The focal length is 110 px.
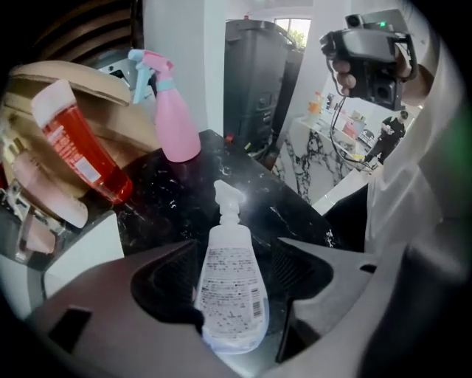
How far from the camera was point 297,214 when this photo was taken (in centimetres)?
16.6

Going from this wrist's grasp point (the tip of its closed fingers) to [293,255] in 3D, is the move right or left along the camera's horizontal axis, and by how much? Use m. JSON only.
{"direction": "right", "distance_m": 0.029}

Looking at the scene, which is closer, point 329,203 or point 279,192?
point 279,192

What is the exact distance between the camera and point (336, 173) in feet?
1.73

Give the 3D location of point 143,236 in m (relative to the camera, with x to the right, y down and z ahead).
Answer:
(-0.136, 0.075, 0.130)

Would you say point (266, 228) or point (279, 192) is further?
point (279, 192)

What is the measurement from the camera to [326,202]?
42.37 inches

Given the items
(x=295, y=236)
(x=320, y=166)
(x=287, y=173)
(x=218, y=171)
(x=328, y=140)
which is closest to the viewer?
(x=295, y=236)

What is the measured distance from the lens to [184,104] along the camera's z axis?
170 millimetres

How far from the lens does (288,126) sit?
1.02 m

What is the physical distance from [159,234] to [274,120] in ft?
4.51

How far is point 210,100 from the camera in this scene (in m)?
0.43

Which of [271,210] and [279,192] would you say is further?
[279,192]

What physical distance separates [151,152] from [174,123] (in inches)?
5.28

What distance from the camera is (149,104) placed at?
17.8cm

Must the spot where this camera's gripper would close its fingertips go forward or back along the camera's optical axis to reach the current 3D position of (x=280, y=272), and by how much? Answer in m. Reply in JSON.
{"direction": "back", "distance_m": 0.040}

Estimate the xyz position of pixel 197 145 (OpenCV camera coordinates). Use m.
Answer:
(-0.081, -0.090, 0.230)

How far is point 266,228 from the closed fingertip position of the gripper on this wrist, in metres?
0.06

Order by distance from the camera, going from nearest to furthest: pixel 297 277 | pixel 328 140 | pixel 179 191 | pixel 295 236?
pixel 297 277 < pixel 295 236 < pixel 179 191 < pixel 328 140

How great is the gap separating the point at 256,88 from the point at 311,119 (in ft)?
1.34

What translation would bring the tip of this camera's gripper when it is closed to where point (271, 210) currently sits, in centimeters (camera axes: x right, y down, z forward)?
(5.1, -1.6, 6.0)

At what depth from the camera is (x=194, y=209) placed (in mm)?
163

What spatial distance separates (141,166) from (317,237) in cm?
37.8

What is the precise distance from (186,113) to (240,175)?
0.512 feet

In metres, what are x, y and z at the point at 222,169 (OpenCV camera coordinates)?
(-0.023, -0.034, 0.214)

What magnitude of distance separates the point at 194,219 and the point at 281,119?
1.36 meters

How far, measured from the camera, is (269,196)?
0.606ft
